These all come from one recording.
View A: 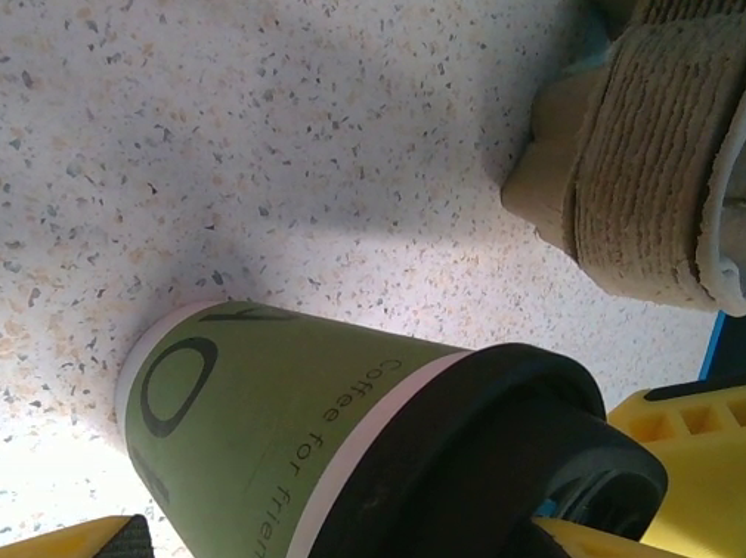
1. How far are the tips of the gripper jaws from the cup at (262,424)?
About 28 mm.
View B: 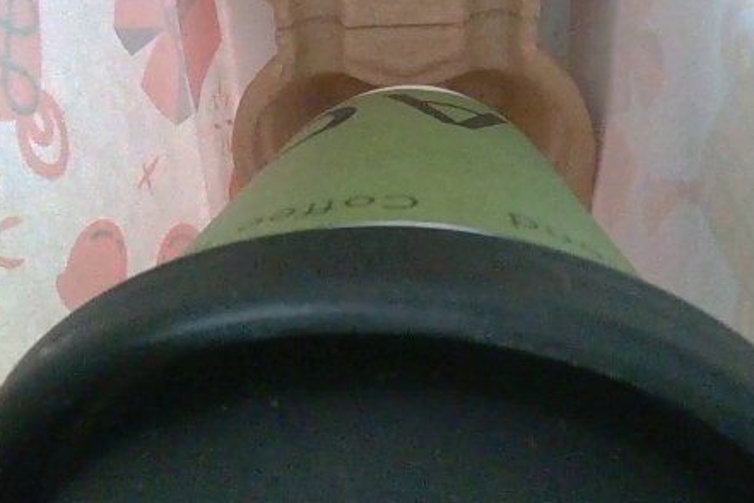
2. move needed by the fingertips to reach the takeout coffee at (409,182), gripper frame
Right: 2 mm, up: 42 mm and back: 1 mm.
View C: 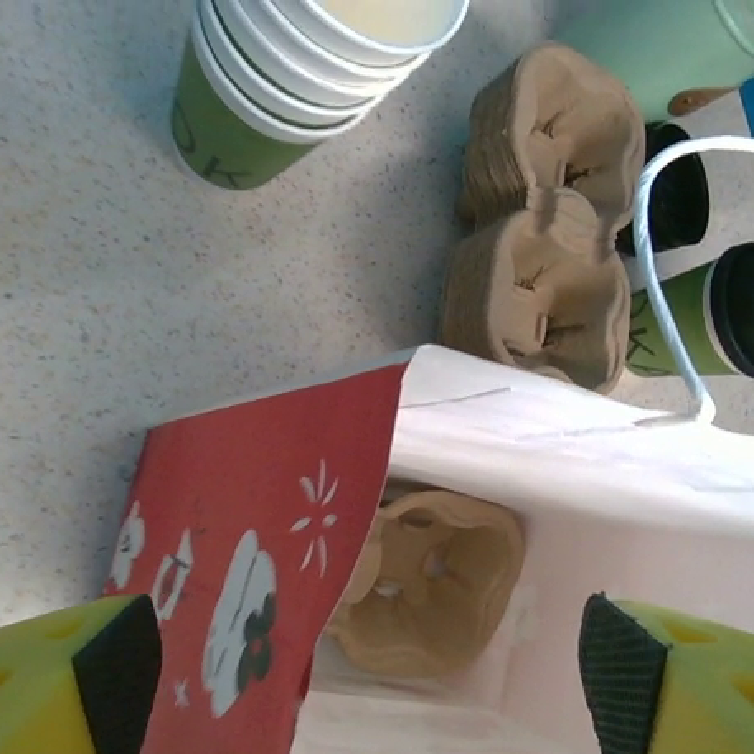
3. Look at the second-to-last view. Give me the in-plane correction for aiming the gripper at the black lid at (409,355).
Right: 1 mm and up: 39 mm.
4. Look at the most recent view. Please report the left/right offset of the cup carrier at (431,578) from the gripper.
Right: 36 mm.
